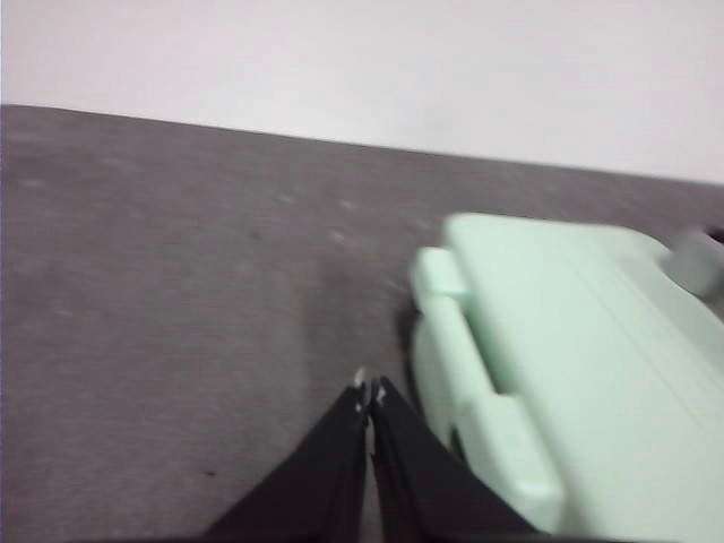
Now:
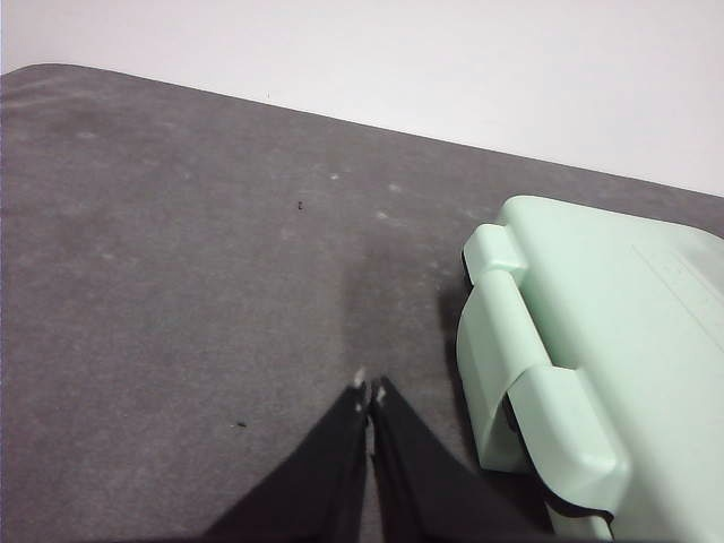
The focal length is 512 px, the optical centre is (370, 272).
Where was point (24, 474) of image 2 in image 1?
out of view
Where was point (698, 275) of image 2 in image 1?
[627, 283]
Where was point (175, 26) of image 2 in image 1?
[113, 57]
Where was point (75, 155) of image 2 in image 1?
[22, 206]
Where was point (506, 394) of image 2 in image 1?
[454, 424]
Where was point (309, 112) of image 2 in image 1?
[257, 131]
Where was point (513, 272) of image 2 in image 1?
[456, 297]
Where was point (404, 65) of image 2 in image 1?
[347, 78]
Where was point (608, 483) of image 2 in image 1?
[545, 510]
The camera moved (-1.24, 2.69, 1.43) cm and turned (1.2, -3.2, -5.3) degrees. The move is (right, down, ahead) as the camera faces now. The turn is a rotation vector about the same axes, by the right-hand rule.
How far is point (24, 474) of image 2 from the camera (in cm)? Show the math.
In image 1: out of view, so can't triangulate
Estimated depth ≈ 20.9 cm
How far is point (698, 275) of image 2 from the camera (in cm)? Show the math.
In image 1: (627, 283)
Lens distortion: small
Corrected for the turn = (627, 283) rotated by (-1.2, 3.2, 5.3) degrees = (661, 320)
Disparity in y = 320 − 275 = 45 px
Pixels from centre = 320 − 272 = 48 px
Depth = (focal length × move down − pixels from centre × move ahead) ÷ disparity = (512 × 2.69 − 48 × 1.43) ÷ 45 = (1377.28 − 68.64) ÷ 45 = 1308.64 ÷ 45 = 29.1 cm
